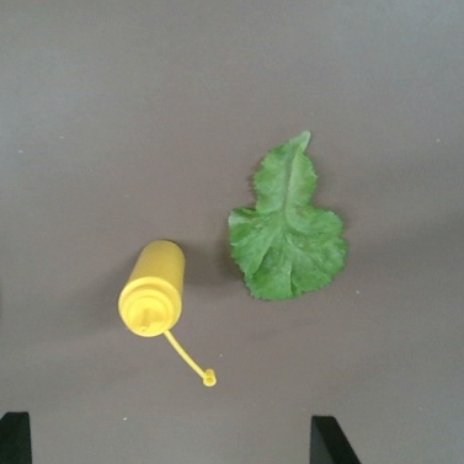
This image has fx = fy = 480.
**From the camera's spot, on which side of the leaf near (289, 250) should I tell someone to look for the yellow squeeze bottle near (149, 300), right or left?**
Left

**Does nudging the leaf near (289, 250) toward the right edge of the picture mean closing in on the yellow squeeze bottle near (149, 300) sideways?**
No

